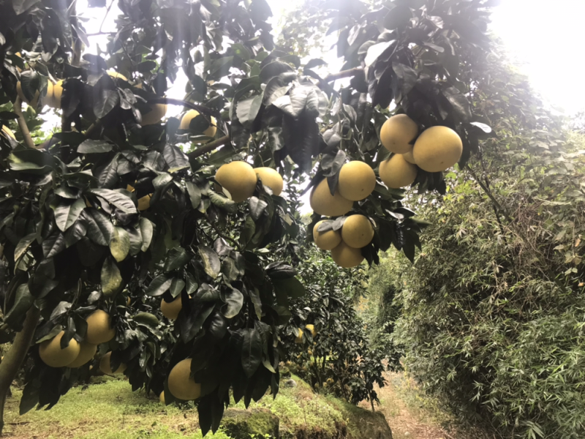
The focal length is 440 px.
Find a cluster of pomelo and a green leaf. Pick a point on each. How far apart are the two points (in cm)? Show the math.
Cluster of pomelo: at (339, 206), depth ~ 150.2 cm
Green leaf: at (115, 200), depth ~ 116.1 cm
Offset across the image ~ 62.9 cm
Depth offset = 150.2 - 116.1 = 34.1 cm
Straight-line distance = sqrt(offset across the image**2 + depth offset**2) = sqrt(62.9**2 + 34.1**2) = 71.5 cm
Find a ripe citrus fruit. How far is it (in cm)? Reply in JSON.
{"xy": [437, 148], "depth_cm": 129.3}
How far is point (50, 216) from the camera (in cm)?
110.3
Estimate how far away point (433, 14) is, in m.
1.35
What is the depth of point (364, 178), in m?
1.40
